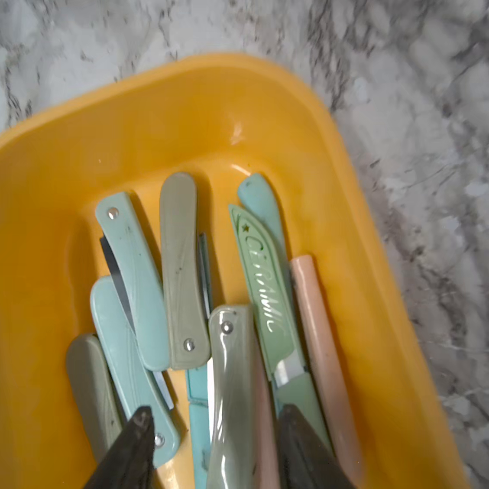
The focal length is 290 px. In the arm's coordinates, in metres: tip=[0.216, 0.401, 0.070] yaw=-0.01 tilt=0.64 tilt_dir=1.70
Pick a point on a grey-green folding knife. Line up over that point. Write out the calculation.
Grey-green folding knife: at (229, 382)
Where the gripper would land: (219, 389)
Offset right in the image ~ 0.005 m
Offset up in the image ~ 0.003 m
Image right, in the arm's axes = (cos(yaw), sin(yaw)) = (cos(-0.01), sin(-0.01)) = (1.000, -0.010)
Image up, in the arm's axes = (-sin(yaw), cos(yaw)) = (0.010, 1.000)
Move = offset right * image right + offset up * image up = 0.005 * (1.000, -0.010) + 0.003 * (0.010, 1.000) = (0.005, 0.003) m
Target = tip + move = (0.216, 0.401) + (0.005, 0.003) = (0.221, 0.404) m
Distance to move = sqrt(0.005**2 + 0.003**2) = 0.006 m
Lined up already (within 0.02 m)? 0.006 < 0.02, so yes
